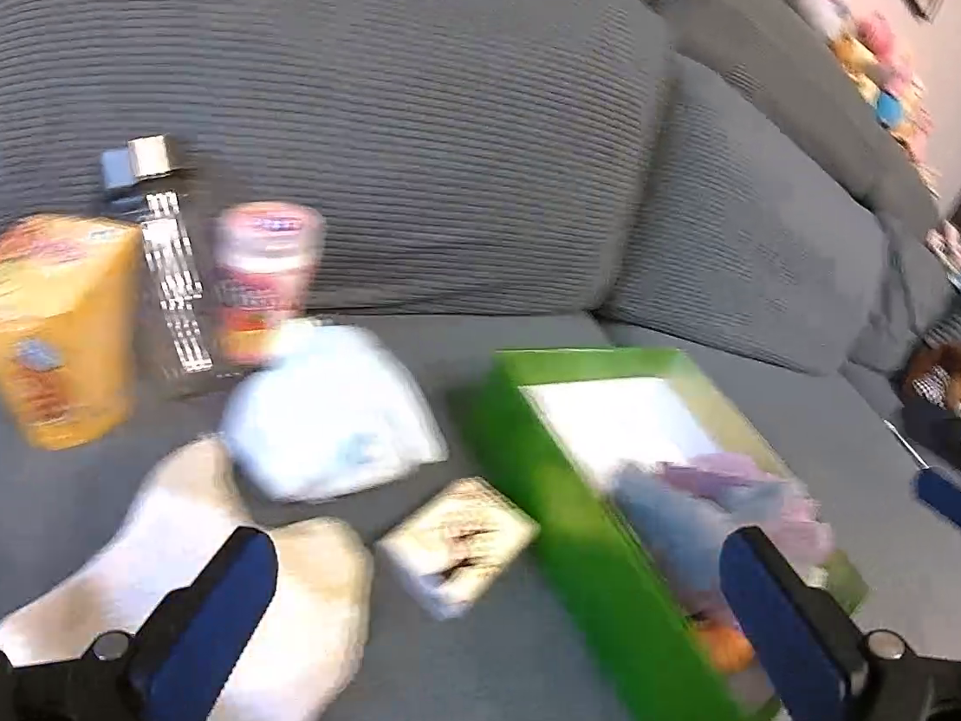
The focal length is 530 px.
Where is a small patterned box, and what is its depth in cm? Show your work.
Position in the image: (460, 542)
Opposite edges: (421, 507), (495, 580)
Size in pixels = √((495 − 421)² + (580 − 507)²) = 104 px
True size ≈ 5.7 cm
Distance = focal length × true size / size in pixels = 530 × 5.7 / 104 = 29.0 cm
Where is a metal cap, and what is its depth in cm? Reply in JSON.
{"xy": [151, 158], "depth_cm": 25.8}
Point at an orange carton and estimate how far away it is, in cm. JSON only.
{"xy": [47, 326], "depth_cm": 18.8}
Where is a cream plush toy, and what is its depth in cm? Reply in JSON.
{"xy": [295, 646], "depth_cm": 19.3}
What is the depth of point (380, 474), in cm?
27.6
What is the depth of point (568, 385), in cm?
39.6
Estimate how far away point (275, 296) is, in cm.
32.7
